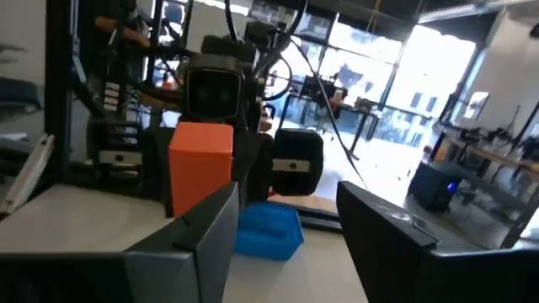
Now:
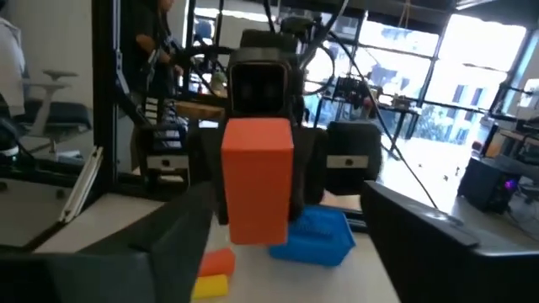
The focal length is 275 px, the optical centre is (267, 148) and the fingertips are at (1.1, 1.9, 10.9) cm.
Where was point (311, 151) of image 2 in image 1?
[257, 155]
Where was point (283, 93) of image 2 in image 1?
[237, 99]
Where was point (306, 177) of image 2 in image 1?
[250, 178]
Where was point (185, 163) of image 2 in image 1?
[139, 160]
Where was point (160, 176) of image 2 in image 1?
[113, 170]
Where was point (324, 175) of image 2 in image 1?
[269, 177]
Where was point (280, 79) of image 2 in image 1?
[235, 86]
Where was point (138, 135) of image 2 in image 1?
[92, 129]
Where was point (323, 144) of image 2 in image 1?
[269, 148]
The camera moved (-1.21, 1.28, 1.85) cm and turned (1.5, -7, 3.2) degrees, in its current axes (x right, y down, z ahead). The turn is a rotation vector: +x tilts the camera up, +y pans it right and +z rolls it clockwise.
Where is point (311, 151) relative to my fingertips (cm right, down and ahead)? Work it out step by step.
Match in image 1: (257, 155)
Lens distortion: small
Corrected for the turn = (257, 155) rotated by (-1.5, 7, -3.2) degrees = (291, 162)
Disparity in x = 291 - 311 = -20 px
Pixels from centre = 291 - 267 = 24 px
Depth = (focal length * move right - pixels from centre * move ahead) / disparity = (275 * (-1.21) - 24 * 1.85) / (-20) = (-332.75 - 44.4) / (-20) = -377.15 / (-20) = 18.9 cm
Right of the camera = (x - centre x) * depth / focal length = (311 - 267) * 18.9 / 275 = 3.0 cm
Down from the camera = (y - centre y) * depth / focal length = (151 - 148) * 18.9 / 275 = 0.2 cm
From the fingertips = (right, down, depth) - fingertips = (3.0, 0.2, 18.9) - (1.1, 1.9, 10.9) = (1.9, -1.7, 8.0) cm
Between the fingers? no
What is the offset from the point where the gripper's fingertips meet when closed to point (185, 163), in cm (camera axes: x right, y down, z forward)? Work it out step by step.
Match in image 1: (139, 160)
Lens distortion: small
Corrected for the turn = (139, 160) rotated by (-1.5, 7, -3.2) degrees = (179, 172)
Disparity in y = 172 - 163 = 9 px, too small to triangulate
Depth by eye ≈ 21.3 cm
Right of the camera = (x - centre x) * depth / focal length = (185 - 267) * 21.3 / 275 = -6.4 cm
Down from the camera = (y - centre y) * depth / focal length = (163 - 148) * 21.3 / 275 = 1.2 cm
From the fingertips = (right, down, depth) - fingertips = (-6.4, 1.2, 21.3) - (1.1, 1.9, 10.9) = (-7.5, -0.7, 10.4) cm
Between the fingers? no
